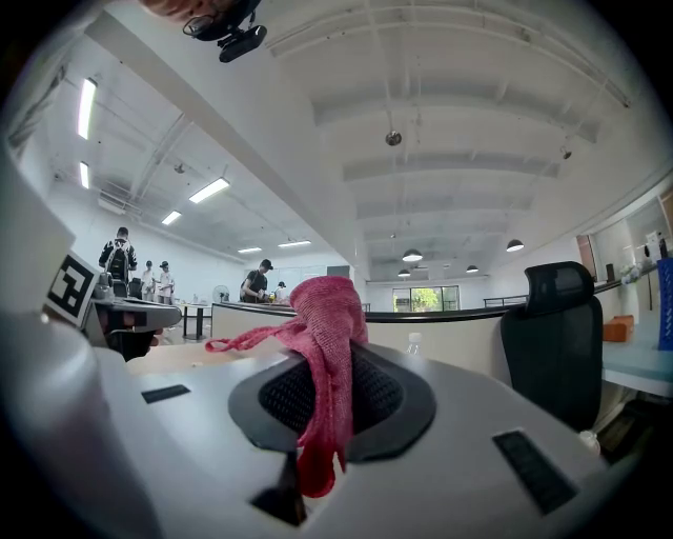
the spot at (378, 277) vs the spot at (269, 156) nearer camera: The spot at (269, 156).
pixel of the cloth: (327, 316)
